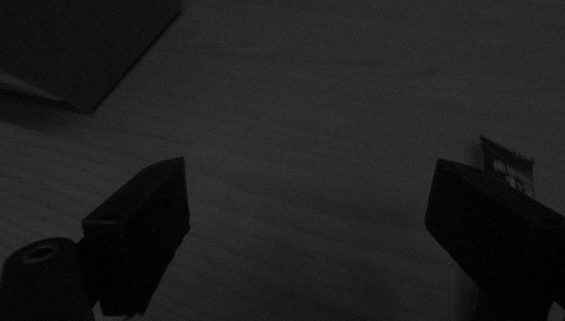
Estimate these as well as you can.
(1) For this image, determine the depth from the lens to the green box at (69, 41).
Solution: 15.2cm.
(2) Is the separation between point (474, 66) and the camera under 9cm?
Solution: No.
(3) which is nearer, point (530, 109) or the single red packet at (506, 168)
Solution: The single red packet at (506, 168).
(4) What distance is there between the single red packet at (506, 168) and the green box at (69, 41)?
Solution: 21.3cm.
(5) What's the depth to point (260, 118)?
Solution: 17.1cm.
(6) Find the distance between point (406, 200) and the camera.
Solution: 13.9cm.
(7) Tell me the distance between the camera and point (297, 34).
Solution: 21.9cm.
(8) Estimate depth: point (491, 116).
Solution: 16.6cm.
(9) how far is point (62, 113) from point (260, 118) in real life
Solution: 12.0cm.
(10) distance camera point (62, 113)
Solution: 17.9cm.
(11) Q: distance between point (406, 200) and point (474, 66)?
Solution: 11.2cm.
